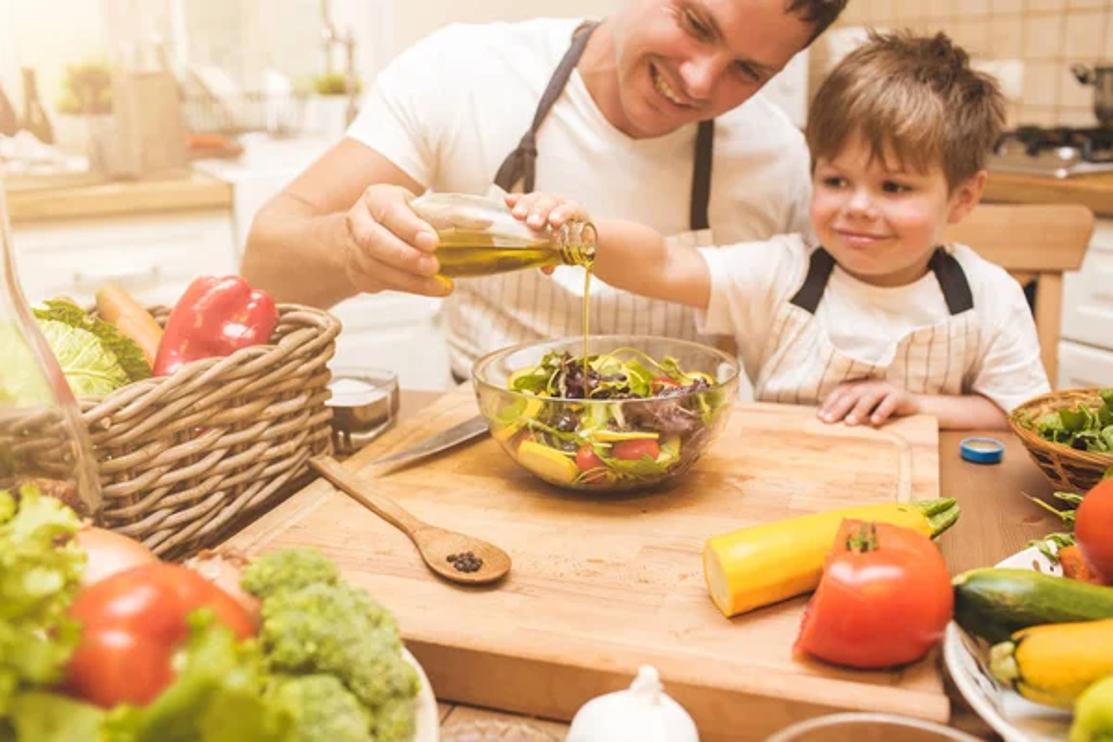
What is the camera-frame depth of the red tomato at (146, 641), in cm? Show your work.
Edges: (72, 616), (253, 616)
Real size parallel to the image plane ~ 8.4 cm
Apparent size = 253 - 72 = 181 px
Focal length ~ 1010 px
Depth = focal length * real size / apparent size = 1010 * 8.4 / 181 = 46.9 cm
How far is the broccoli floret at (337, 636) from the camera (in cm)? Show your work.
Edges: (261, 613), (414, 674)
Real size parallel to the image plane ~ 8.8 cm
Apparent size = sqrt((414 - 261)**2 + (674 - 613)**2) = 165 px
Depth = focal length * real size / apparent size = 1010 * 8.8 / 165 = 53.9 cm
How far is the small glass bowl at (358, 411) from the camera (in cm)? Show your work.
Edges: (350, 367), (350, 454)
Real size parallel to the image plane ~ 10.5 cm
Apparent size = 454 - 367 = 87 px
Depth = focal length * real size / apparent size = 1010 * 10.5 / 87 = 121.9 cm
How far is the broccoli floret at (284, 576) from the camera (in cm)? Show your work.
Edges: (240, 581), (333, 562)
Real size parallel to the image plane ~ 5.2 cm
Apparent size = sqrt((333 - 240)**2 + (581 - 562)**2) = 95 px
Depth = focal length * real size / apparent size = 1010 * 5.2 / 95 = 55.3 cm
